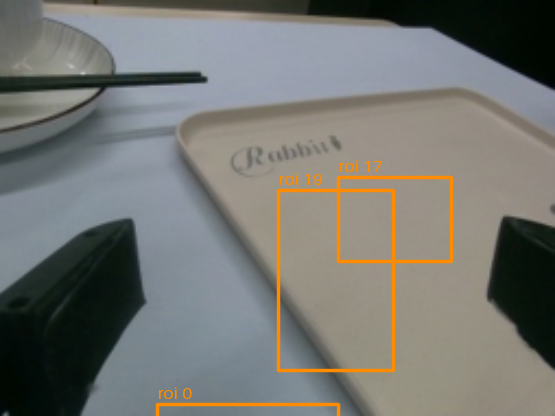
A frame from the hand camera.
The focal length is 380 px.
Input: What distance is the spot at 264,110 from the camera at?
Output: Somewhere near 0.301 m.
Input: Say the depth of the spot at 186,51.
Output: That's 0.372 m.
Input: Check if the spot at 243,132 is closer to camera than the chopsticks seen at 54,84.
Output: no
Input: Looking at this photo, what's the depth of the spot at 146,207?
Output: It's 0.207 m away.
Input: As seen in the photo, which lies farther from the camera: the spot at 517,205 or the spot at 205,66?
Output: the spot at 205,66
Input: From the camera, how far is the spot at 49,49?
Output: 0.279 m or so.
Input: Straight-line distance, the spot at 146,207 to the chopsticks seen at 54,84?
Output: 0.089 m or so.
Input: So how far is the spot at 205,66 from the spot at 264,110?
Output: Roughly 0.098 m.
